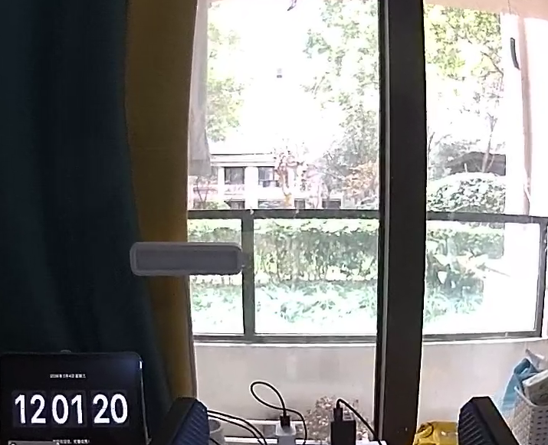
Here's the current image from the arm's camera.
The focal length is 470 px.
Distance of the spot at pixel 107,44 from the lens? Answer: about 627 mm
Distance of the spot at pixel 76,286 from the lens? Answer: about 711 mm
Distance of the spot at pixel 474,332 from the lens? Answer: about 2175 mm
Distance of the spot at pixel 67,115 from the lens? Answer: about 677 mm
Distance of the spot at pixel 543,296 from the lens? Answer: about 2142 mm
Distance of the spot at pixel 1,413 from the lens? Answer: about 610 mm
